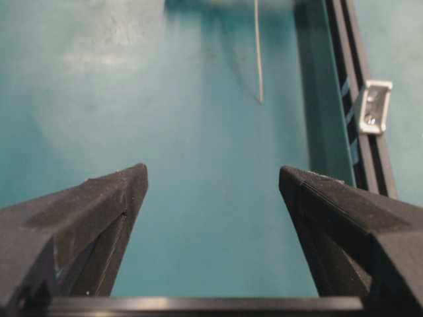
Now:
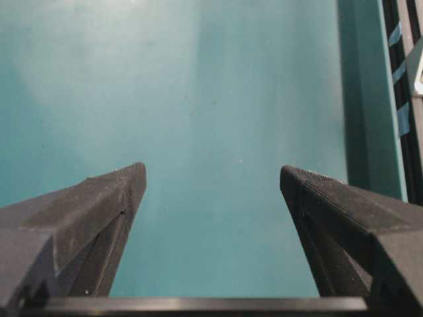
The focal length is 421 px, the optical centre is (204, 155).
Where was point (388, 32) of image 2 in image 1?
[340, 87]
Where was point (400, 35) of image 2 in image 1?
[348, 88]
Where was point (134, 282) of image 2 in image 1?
[136, 289]
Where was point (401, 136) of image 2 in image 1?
[353, 165]
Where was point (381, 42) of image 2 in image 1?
[337, 96]
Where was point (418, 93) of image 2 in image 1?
[363, 130]
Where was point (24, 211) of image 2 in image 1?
on the gripper
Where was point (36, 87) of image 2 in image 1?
[54, 135]
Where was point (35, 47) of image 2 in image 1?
[53, 104]
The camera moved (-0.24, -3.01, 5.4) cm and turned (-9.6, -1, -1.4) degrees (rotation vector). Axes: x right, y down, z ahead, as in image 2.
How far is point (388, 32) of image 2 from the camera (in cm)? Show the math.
Same point in image 1: (340, 87)
Lens distortion: small
Corrected for the turn = (340, 87) rotated by (9.6, 1, 1.4) degrees = (357, 15)
Disparity in x = 357 - 388 = -31 px
Pixels from centre = 357 - 204 = 153 px
Depth = (focal length * move right - pixels from centre * move ahead) / disparity = (421 * (-0.24) - 153 * 5.4) / (-31) = (-101.04 - 826.2) / (-31) = -927.24 / (-31) = 29.9 cm
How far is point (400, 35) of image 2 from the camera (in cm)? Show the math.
Same point in image 1: (348, 88)
Lens distortion: small
Corrected for the turn = (348, 88) rotated by (9.6, 1, 1.4) degrees = (365, 16)
Disparity in x = 365 - 400 = -35 px
Pixels from centre = 365 - 204 = 161 px
Depth = (focal length * move right - pixels from centre * move ahead) / disparity = (421 * (-0.24) - 161 * 5.4) / (-35) = (-101.04 - 869.4) / (-35) = -970.44 / (-35) = 27.7 cm
